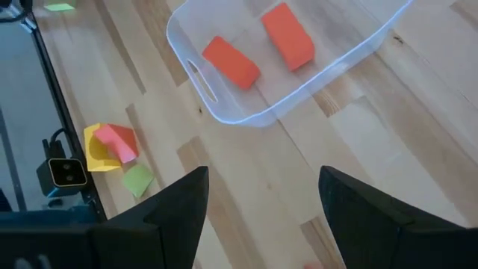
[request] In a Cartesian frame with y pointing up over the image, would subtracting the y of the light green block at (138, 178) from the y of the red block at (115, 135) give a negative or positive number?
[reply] positive
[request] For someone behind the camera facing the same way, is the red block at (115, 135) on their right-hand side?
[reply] no
